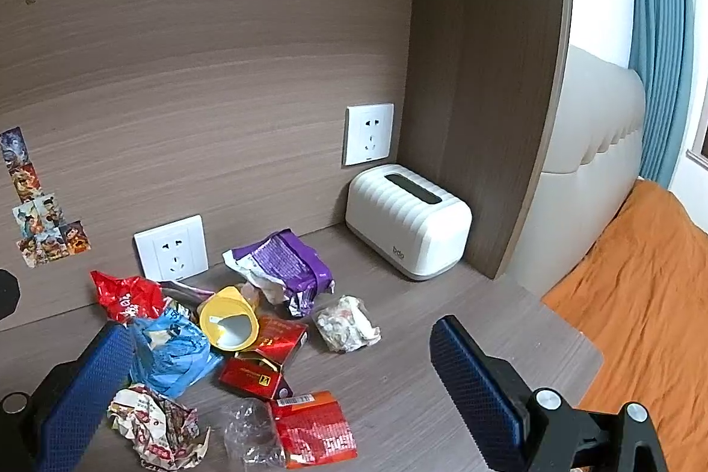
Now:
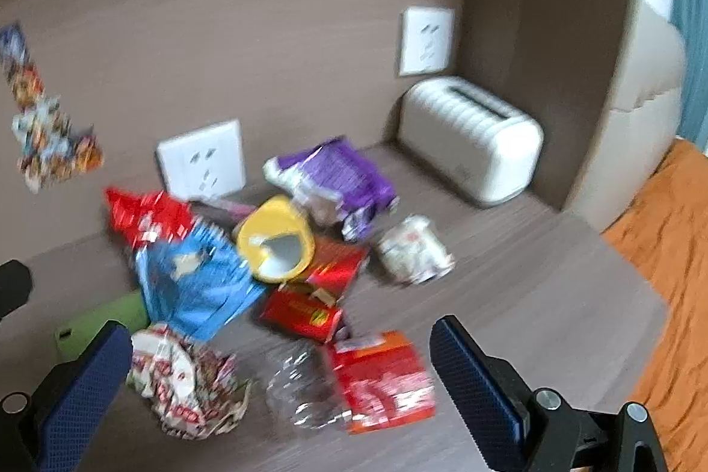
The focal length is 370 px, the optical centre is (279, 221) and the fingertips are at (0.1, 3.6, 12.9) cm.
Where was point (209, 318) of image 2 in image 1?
[177, 380]
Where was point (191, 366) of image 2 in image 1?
[164, 415]
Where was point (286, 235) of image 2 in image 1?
[238, 315]
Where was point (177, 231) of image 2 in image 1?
[151, 309]
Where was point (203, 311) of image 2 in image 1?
[172, 375]
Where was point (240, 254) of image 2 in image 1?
[202, 331]
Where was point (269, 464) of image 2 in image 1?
out of view
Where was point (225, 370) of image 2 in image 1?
[189, 419]
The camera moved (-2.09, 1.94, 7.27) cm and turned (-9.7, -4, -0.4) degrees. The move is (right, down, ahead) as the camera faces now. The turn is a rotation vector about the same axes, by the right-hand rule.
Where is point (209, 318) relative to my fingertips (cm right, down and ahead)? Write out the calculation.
In image 1: (177, 380)
Lens distortion: too large to triangulate
Estimated depth: about 25.6 cm
Right of the camera: about -5.0 cm
Down from the camera: about 7.0 cm
Offset = (right, down, depth) - fingertips = (-5.0, 7.0, 25.6) - (0.1, 3.6, 12.9) = (-5.1, 3.4, 12.7) cm
Is that point where the fingertips would close? no
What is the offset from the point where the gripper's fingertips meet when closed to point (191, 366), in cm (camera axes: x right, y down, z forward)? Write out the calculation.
In image 1: (164, 415)
Lens distortion: too large to triangulate
Estimated depth: about 21.1 cm
Right of the camera: about -5.4 cm
Down from the camera: about 8.9 cm
Offset = (right, down, depth) - fingertips = (-5.4, 8.9, 21.1) - (0.1, 3.6, 12.9) = (-5.5, 5.3, 8.2) cm
Is that point where the fingertips would close? no
